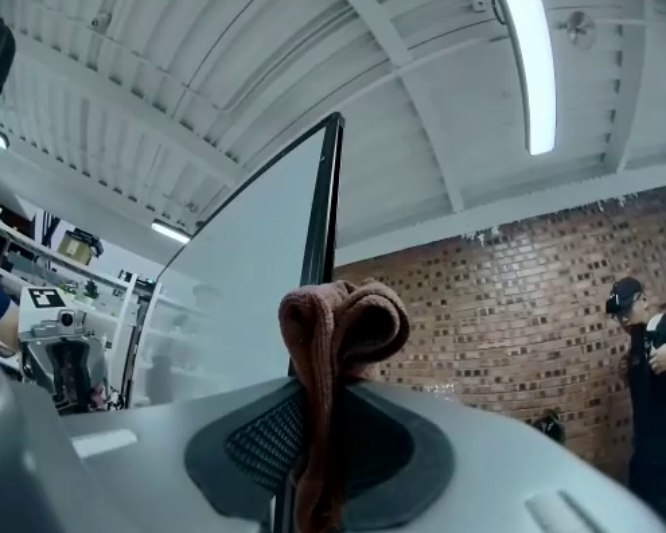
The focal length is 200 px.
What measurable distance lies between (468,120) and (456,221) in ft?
2.525

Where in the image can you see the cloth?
(337,330)

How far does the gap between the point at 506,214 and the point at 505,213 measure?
1.7 centimetres

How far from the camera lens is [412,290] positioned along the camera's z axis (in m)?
1.561

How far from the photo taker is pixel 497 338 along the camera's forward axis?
105.7 centimetres

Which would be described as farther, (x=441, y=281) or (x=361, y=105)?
(x=441, y=281)

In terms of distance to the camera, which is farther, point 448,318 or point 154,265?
point 154,265

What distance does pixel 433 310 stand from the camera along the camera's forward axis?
1398mm

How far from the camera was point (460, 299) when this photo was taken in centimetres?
129.0

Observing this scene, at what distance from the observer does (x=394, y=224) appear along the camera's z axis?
1.941 meters

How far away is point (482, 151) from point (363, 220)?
47.92 inches

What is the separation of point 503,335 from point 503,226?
0.793m

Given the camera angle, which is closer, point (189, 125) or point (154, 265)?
point (189, 125)

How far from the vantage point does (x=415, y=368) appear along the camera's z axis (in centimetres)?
135.2

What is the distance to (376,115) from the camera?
1.145m

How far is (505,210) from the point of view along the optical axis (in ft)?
4.241

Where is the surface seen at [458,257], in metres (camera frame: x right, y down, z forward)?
(0.939, -0.074, 1.400)

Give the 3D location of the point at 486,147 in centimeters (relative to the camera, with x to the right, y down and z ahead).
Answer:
(108.8, -85.6, 114.9)
